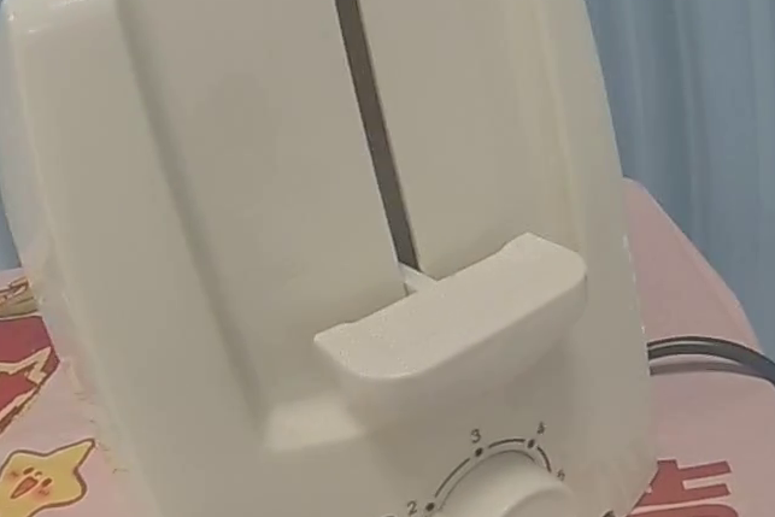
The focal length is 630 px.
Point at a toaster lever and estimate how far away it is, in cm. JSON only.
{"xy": [454, 313], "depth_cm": 10.6}
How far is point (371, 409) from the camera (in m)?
0.102
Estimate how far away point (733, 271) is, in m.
1.015
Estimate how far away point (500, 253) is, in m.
0.121
